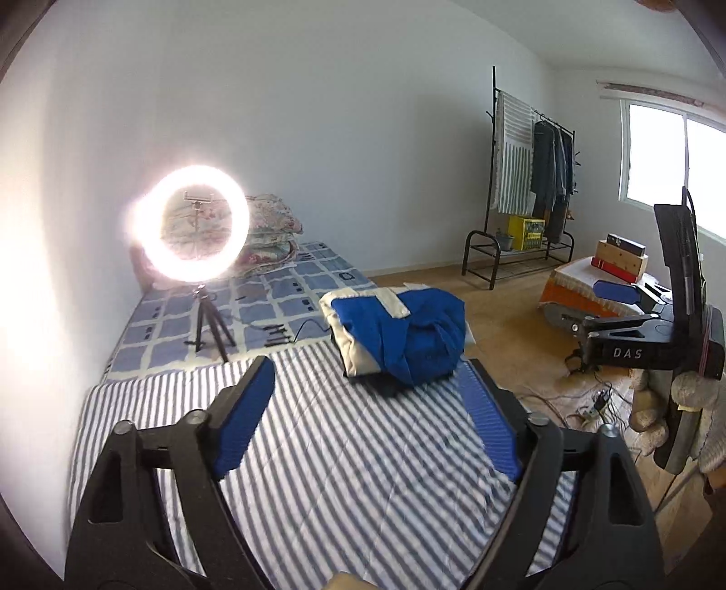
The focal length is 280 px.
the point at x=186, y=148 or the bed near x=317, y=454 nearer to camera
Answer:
the bed near x=317, y=454
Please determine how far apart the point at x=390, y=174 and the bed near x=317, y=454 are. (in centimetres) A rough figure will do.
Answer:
173 centimetres
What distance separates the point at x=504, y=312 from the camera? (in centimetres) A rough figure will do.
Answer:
161 centimetres
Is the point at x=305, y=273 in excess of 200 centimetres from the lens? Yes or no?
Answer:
no
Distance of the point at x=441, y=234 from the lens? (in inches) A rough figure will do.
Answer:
84 inches
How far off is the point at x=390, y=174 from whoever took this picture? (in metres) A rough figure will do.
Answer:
1.77 metres
